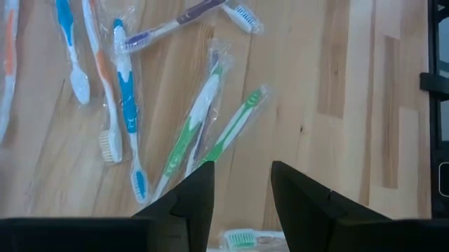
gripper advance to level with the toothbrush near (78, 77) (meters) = 0.115
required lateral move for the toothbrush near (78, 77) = left
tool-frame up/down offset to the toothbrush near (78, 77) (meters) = 0.029 up
